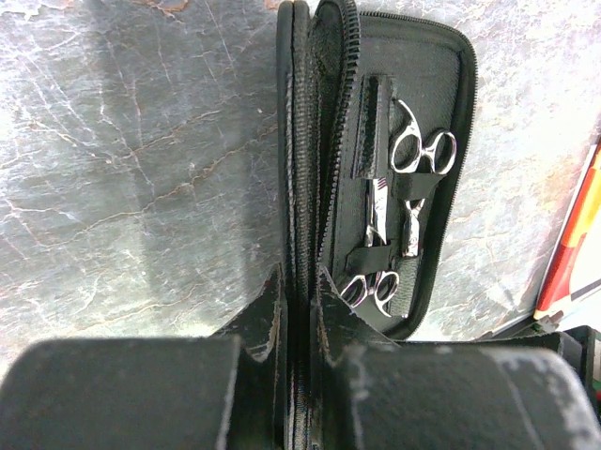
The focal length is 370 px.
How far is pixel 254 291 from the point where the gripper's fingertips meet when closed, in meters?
0.07

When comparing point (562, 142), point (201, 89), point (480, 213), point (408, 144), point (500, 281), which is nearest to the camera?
point (201, 89)

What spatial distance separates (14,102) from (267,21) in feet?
0.32

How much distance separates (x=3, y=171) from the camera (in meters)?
0.13

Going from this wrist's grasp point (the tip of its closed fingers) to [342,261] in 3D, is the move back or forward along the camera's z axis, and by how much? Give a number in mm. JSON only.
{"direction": "forward", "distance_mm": 74}

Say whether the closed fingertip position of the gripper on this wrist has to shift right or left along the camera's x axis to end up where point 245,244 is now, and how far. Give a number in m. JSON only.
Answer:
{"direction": "left", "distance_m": 0.030}

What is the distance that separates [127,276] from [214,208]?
0.05 metres

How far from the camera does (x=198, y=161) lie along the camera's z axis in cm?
16.3

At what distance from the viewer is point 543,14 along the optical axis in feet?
0.81

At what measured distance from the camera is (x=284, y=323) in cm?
10.1

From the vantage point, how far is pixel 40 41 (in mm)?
119

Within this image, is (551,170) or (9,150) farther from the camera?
(551,170)

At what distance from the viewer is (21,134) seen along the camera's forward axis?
125 millimetres

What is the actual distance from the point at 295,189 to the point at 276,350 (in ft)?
0.19

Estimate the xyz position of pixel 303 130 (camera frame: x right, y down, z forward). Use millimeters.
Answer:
(-1, -32, 123)

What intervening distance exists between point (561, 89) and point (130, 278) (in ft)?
1.14

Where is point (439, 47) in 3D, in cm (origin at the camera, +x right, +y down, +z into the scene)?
(7.5, -10.1, 20.6)

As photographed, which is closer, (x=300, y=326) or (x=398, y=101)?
(x=300, y=326)

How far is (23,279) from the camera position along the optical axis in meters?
0.14

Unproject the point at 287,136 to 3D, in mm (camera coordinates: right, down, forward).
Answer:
(-6, -31, 125)

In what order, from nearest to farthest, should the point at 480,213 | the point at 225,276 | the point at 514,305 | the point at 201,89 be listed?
the point at 201,89, the point at 225,276, the point at 480,213, the point at 514,305

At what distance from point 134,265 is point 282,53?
111 mm

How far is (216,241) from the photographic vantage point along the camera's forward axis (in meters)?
0.18

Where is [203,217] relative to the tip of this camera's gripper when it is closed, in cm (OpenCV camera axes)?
(-4.7, -2.3, 2.6)

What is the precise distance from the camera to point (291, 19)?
12.8 centimetres

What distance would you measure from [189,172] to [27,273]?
7.5cm

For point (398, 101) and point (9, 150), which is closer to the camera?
point (9, 150)
